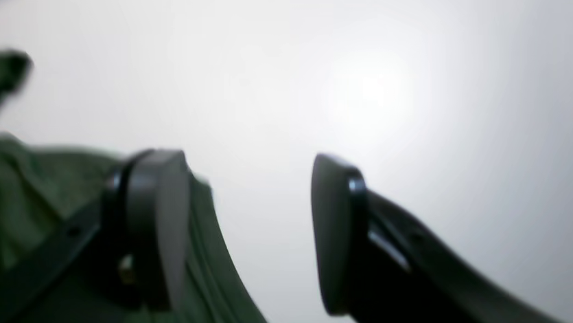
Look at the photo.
If I'm looking through this camera, how far away is the spot at pixel (152, 56)?
[a] 13.9 inches
[b] 48.8 inches
[c] 7.4 inches
[d] 26.0 inches
[a] 13.9 inches
does the spot at pixel (213, 219) exceed 8.3 inches in distance from the camera
[a] No
[b] Yes
[b] Yes
distance camera the spot at pixel (46, 321)
[a] 2.3 inches
[b] 1.4 inches
[a] 2.3 inches
Would you say the spot at pixel (411, 226) sits under 7 inches away from the camera?
[a] No
[b] Yes
[b] Yes
Depth estimate for the spot at pixel (291, 5), please.
[a] 14.2 inches
[b] 8.3 inches
[a] 14.2 inches
What's the distance to the spot at pixel (435, 73) from the camera position?
[a] 12.6 inches
[b] 4.0 inches
[c] 7.1 inches
[a] 12.6 inches
